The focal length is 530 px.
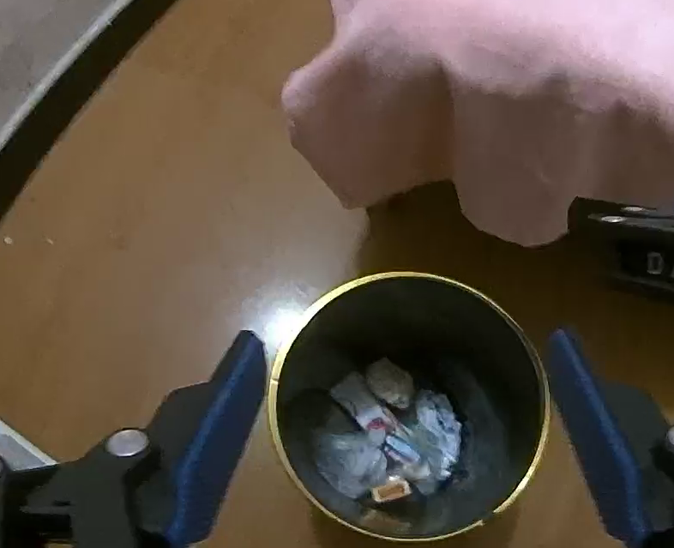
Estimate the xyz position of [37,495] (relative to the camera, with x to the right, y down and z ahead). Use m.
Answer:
(-0.054, 0.041, 0.077)

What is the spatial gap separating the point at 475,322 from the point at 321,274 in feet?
0.969

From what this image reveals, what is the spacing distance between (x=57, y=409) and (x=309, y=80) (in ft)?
1.912

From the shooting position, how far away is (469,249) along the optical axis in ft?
2.557

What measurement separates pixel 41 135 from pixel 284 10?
55.7 cm

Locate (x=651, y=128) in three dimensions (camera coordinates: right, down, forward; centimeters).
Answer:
(25.0, -11.2, 35.4)

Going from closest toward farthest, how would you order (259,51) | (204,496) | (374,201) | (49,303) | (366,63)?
(204,496)
(366,63)
(374,201)
(49,303)
(259,51)

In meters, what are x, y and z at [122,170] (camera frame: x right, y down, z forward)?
(-0.368, -0.164, 0.830)

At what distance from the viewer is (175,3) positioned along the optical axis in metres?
1.015

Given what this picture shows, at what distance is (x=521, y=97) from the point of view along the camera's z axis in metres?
0.370

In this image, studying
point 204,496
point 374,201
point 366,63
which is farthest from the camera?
point 374,201

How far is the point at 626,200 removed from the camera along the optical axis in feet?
1.450

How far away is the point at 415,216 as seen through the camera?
802 mm

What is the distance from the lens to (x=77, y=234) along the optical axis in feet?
2.561

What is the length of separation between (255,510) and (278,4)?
0.953 m

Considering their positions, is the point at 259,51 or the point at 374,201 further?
the point at 259,51

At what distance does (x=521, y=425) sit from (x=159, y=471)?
1.555 feet

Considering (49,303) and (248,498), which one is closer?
(248,498)

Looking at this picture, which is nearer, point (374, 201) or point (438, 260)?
point (374, 201)

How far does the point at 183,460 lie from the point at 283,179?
2.515ft

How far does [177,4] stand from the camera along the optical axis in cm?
101.3

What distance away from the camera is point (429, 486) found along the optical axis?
60.7 centimetres

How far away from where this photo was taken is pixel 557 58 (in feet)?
1.141
